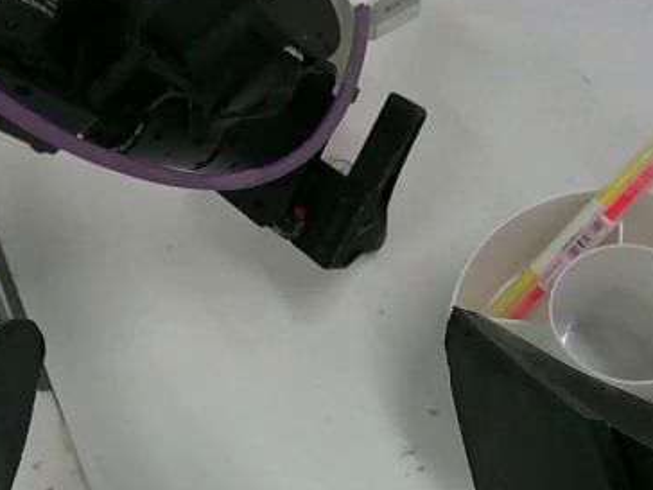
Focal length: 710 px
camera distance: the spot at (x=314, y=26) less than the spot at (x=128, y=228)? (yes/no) Yes.
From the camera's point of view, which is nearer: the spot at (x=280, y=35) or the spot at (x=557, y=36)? The spot at (x=280, y=35).
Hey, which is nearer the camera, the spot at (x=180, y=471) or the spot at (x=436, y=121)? The spot at (x=180, y=471).
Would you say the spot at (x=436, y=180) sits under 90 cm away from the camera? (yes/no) Yes.
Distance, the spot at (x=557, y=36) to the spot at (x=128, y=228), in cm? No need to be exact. 34 cm.
